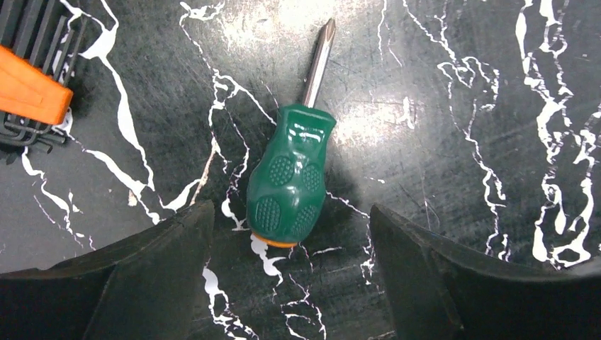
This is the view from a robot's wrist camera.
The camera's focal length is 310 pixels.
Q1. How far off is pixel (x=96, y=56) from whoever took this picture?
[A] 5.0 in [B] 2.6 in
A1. [A]

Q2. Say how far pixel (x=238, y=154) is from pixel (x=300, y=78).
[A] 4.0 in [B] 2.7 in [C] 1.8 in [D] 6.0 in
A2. [C]

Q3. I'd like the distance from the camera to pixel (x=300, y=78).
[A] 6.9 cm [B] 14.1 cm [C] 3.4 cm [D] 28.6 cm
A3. [B]

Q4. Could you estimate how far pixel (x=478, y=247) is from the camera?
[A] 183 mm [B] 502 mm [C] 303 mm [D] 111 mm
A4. [A]

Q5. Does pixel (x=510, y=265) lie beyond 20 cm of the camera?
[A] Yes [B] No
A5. [B]

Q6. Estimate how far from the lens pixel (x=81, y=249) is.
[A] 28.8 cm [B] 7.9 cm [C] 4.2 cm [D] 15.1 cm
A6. [D]

